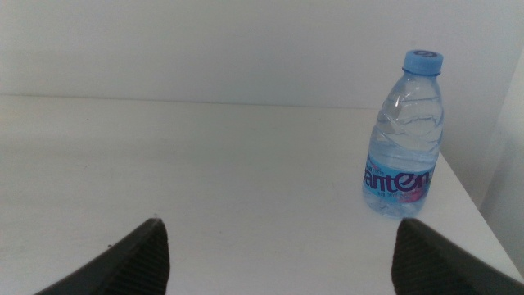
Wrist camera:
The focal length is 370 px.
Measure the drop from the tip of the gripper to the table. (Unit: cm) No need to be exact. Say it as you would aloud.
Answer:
sixteen centimetres
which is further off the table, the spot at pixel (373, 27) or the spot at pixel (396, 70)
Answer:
the spot at pixel (373, 27)
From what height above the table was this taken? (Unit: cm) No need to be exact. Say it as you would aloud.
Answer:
twenty-five centimetres
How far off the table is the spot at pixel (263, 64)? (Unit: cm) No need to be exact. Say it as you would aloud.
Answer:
seven centimetres
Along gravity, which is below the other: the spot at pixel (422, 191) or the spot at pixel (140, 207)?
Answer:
the spot at pixel (140, 207)
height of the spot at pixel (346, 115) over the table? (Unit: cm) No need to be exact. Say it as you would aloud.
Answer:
zero centimetres
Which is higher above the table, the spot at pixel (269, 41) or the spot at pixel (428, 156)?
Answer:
the spot at pixel (269, 41)
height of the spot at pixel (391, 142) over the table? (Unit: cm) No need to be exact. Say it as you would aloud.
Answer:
eight centimetres
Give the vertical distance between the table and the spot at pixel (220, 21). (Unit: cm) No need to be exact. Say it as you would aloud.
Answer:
fourteen centimetres
